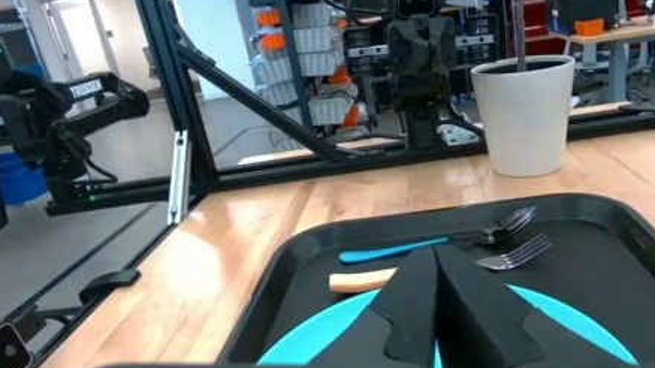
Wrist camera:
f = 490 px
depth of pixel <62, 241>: 3.39m.
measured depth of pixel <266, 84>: 2.81m.
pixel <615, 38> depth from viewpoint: 2.14m.
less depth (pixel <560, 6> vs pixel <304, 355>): Pixel <304, 355>.
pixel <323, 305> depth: 0.41m.
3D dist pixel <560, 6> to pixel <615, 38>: 0.39m.
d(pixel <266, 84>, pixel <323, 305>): 2.51m.
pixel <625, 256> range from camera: 0.38m.
